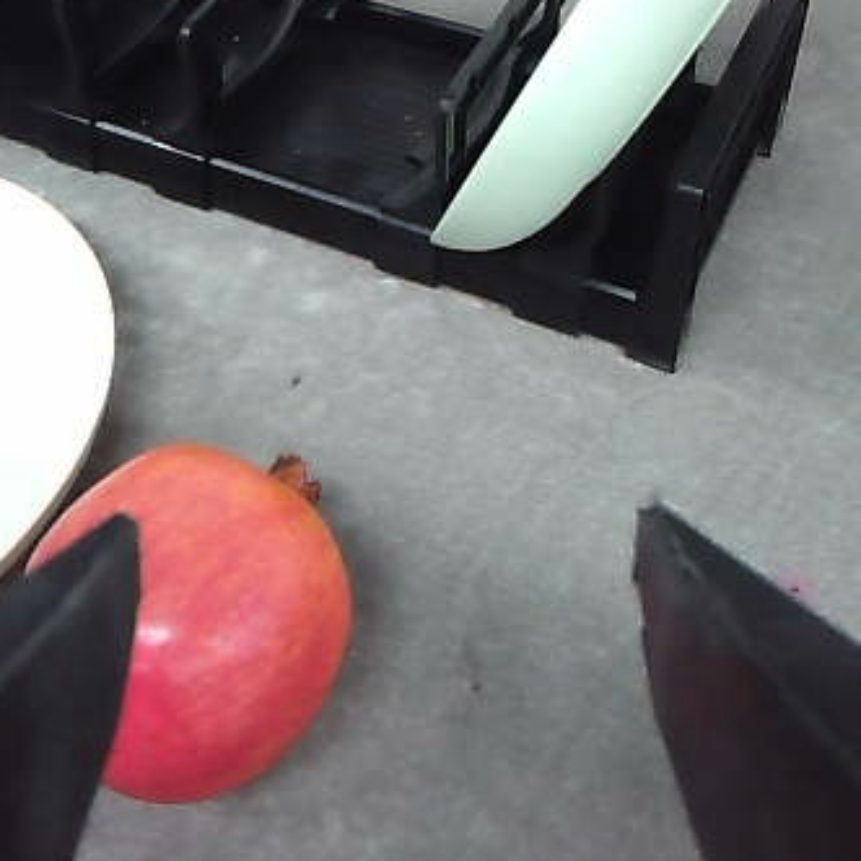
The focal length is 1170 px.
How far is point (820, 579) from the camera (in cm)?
31.6
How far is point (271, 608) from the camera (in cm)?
25.8
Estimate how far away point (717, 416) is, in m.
0.35
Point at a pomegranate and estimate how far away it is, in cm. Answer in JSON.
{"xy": [245, 608], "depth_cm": 25.5}
